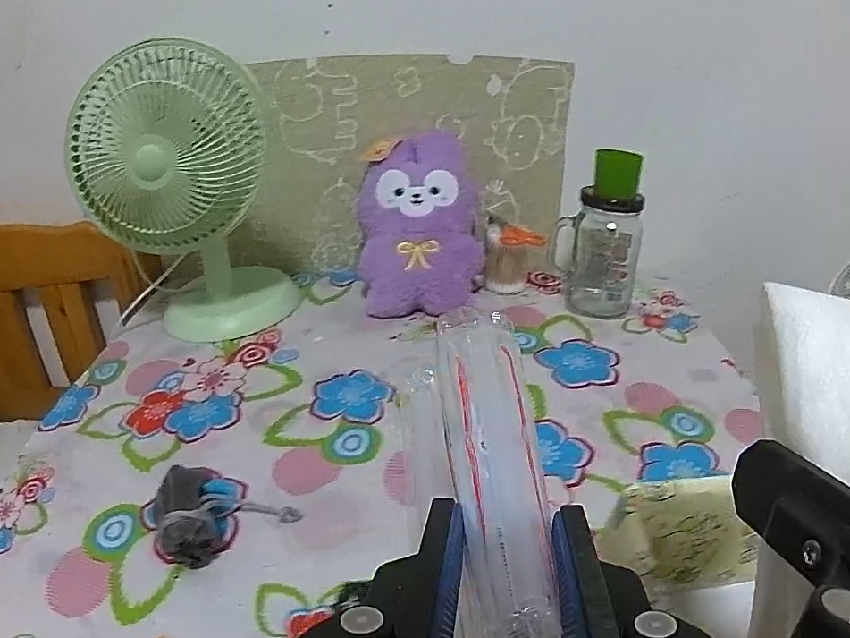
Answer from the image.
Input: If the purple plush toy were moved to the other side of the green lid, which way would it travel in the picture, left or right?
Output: Right
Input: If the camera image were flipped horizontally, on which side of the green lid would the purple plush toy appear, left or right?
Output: Right
